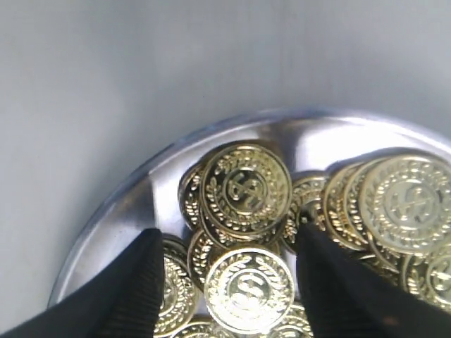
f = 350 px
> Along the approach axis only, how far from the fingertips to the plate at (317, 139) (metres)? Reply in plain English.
Projected onto the approach axis, the distance from the fingertips to the plate at (317, 139) comes to 0.022 metres.
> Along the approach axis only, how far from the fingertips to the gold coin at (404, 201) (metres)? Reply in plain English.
Projected onto the approach axis, the distance from the fingertips to the gold coin at (404, 201) comes to 0.008 metres.
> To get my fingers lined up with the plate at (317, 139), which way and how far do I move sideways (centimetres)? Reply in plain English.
I need to move sideways to line up with the plate at (317, 139), and the move is 3.3 centimetres to the right.
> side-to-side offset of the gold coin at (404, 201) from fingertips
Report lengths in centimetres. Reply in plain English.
Laterally, the gold coin at (404, 201) lies away from the gripper tips by 6.2 centimetres to the right.
